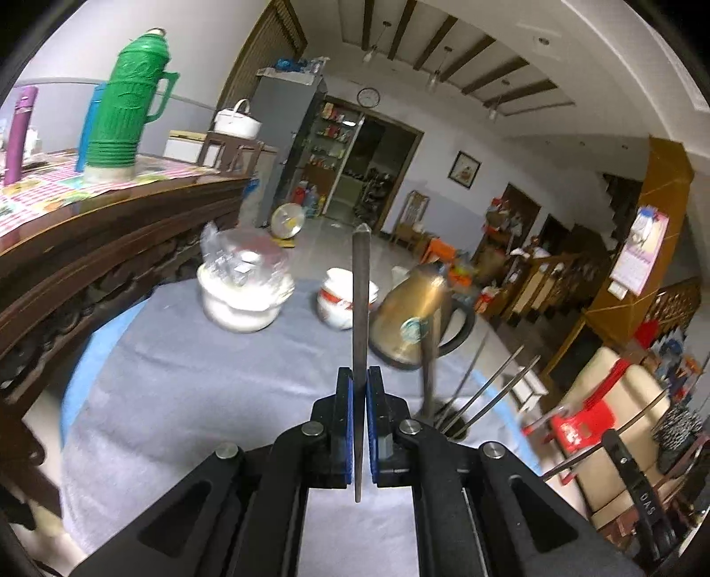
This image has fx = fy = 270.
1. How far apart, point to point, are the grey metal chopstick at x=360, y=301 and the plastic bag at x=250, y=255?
About 370 mm.
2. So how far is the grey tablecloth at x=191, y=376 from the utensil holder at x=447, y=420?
About 383 mm.
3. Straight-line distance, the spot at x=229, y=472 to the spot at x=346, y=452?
About 36 mm.
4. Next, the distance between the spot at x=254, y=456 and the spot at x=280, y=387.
About 354 mm.
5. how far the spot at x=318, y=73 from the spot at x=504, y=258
About 4199 mm.
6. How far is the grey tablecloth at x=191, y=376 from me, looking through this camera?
About 343 mm.
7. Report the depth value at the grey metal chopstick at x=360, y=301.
About 92 mm.
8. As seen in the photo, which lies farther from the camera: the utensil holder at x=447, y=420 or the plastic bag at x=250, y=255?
The plastic bag.
